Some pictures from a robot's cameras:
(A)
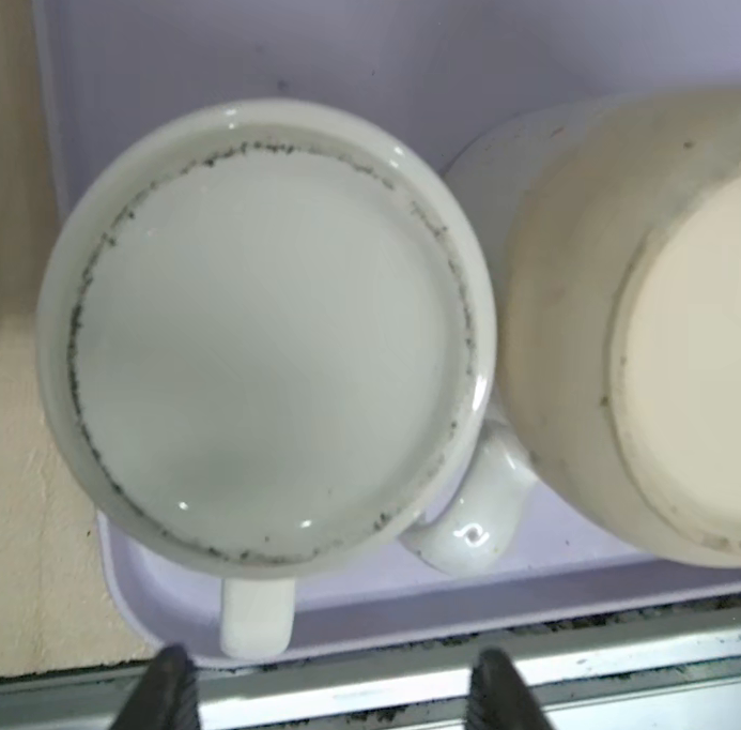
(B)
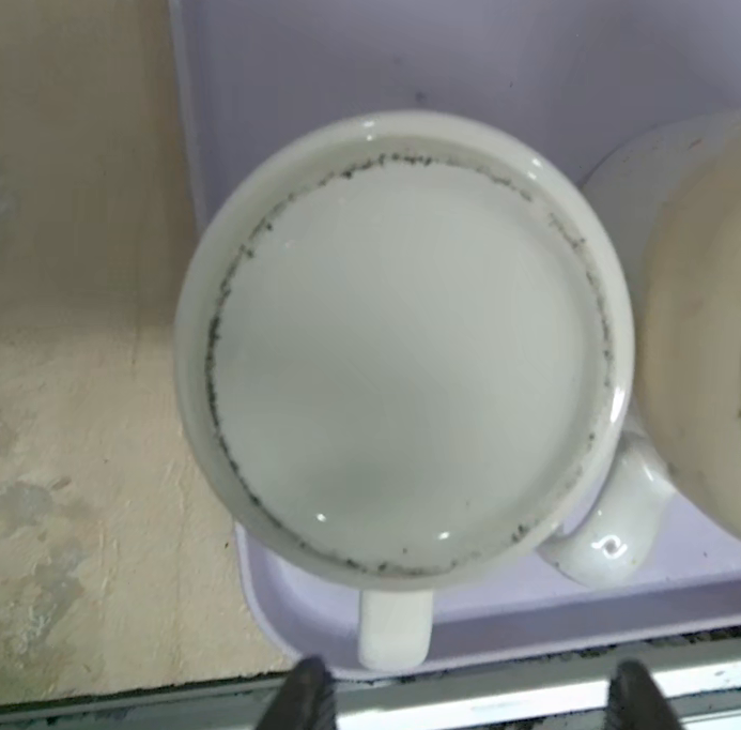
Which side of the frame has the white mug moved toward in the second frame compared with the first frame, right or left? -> Right.
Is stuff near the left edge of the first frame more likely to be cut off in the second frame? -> No.
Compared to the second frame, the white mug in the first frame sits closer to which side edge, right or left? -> Left.
